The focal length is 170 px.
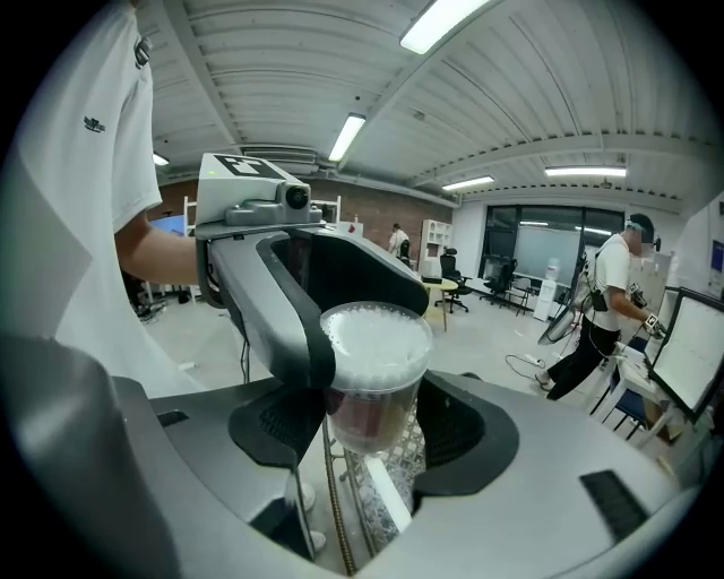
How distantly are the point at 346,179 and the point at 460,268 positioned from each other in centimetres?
398.7

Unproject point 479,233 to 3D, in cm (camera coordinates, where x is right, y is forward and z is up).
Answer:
(302.4, 418.0, 153.5)

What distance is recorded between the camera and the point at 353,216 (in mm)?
3808

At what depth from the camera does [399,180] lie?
12.728ft

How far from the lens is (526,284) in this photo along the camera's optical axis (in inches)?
115.08

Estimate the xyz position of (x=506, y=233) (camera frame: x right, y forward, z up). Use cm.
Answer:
(361.4, 373.4, 146.7)

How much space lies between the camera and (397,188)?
3710mm

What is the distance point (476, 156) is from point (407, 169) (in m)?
1.506

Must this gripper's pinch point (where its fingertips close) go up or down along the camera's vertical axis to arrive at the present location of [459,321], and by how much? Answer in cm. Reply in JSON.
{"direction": "down", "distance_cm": 50.0}

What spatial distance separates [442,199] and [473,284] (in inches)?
99.16

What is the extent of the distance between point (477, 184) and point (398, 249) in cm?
271.3

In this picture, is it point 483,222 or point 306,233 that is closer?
point 306,233

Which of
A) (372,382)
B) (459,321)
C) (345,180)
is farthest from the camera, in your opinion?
(345,180)

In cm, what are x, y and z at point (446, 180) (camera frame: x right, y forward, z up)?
(181.1, 349.6, 259.4)

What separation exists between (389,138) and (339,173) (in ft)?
4.528

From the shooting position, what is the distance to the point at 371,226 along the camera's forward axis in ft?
13.256

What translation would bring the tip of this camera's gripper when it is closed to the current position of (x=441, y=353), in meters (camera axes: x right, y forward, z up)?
(0.815, 1.685, -0.687)

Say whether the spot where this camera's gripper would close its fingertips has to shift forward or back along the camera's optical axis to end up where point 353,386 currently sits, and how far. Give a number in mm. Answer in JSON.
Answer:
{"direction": "back", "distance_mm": 45}

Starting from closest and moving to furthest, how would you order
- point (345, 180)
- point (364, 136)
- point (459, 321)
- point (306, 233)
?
point (306, 233) < point (364, 136) < point (459, 321) < point (345, 180)

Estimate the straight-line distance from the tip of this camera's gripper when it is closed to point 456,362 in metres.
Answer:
1.933

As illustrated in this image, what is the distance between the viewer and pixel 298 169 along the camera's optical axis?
2.797m

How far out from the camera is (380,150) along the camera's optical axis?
260.5cm

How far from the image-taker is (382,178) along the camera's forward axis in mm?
3726

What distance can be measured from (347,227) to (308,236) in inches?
135.32

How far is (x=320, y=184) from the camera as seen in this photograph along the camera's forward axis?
10.932 feet

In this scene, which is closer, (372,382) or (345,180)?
(372,382)

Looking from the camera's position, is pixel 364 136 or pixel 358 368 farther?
pixel 364 136
